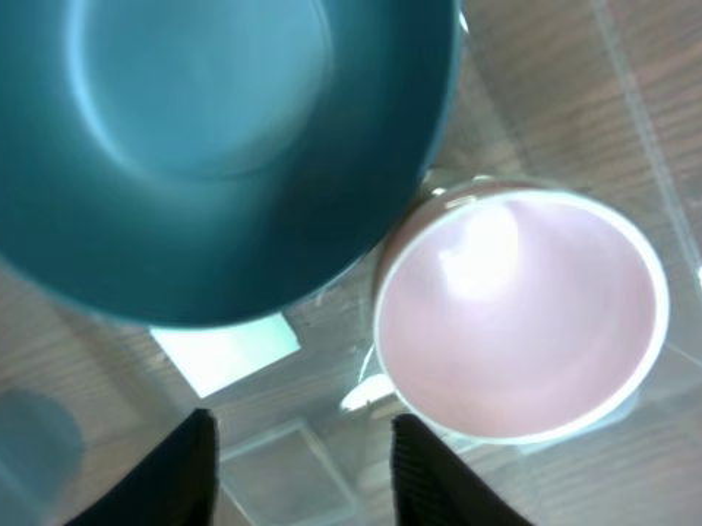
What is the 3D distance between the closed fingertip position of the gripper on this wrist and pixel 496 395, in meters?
0.082

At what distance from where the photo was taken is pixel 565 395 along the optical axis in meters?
0.148

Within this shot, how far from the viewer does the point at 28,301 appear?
0.261 m

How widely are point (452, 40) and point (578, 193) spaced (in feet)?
0.429

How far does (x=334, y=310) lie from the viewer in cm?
25.7

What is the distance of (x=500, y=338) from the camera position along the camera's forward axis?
0.171 m

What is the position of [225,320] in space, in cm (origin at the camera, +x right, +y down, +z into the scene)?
(-4.0, 1.8, 14.9)

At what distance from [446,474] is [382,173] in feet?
0.356

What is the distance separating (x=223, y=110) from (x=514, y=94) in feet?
0.425

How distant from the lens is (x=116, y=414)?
28.6cm

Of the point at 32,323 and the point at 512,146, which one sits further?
the point at 32,323

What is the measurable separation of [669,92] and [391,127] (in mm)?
140

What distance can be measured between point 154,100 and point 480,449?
0.844ft

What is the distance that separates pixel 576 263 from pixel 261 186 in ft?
0.407

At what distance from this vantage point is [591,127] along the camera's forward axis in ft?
0.736

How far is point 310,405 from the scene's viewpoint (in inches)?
10.98

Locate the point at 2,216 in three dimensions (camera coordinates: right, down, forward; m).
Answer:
(-0.119, -0.016, 0.151)

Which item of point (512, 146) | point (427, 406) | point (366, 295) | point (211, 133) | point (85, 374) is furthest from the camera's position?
point (85, 374)

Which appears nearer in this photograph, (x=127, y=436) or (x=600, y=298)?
(x=600, y=298)

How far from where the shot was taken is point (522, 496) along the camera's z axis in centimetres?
29.7

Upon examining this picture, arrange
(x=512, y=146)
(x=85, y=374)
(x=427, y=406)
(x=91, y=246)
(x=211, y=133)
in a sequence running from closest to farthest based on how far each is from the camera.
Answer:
(x=427, y=406) < (x=91, y=246) < (x=211, y=133) < (x=512, y=146) < (x=85, y=374)

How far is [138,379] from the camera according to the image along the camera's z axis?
27.6 cm

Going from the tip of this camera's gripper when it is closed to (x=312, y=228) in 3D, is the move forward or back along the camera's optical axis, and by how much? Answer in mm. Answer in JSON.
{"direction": "forward", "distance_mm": 81}

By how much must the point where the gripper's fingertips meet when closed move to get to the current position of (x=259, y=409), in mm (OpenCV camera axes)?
(-46, 54, 186)

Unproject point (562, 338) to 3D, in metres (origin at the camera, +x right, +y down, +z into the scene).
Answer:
(0.067, 0.024, 0.158)

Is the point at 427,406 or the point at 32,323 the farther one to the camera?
the point at 32,323

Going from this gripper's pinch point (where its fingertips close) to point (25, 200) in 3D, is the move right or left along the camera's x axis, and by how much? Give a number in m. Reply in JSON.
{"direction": "left", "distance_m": 0.109}
